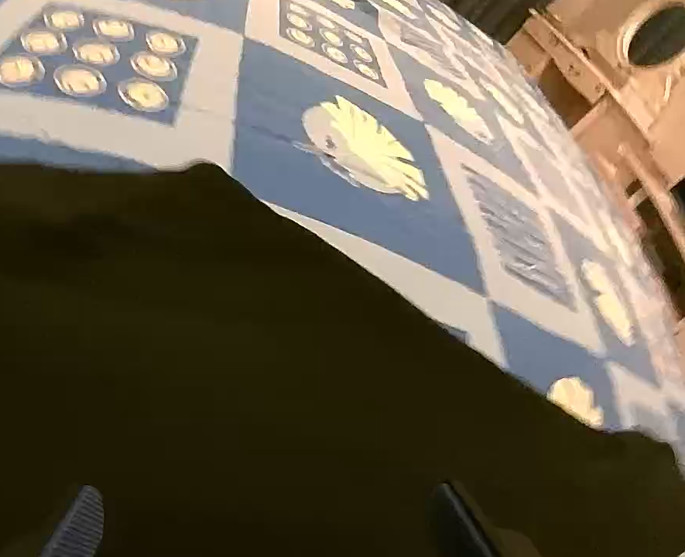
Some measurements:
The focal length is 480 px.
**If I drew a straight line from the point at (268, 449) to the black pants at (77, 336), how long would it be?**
about 8.9 cm

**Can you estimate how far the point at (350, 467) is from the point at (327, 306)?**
about 8.6 cm

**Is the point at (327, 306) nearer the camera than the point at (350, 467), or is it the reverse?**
the point at (350, 467)

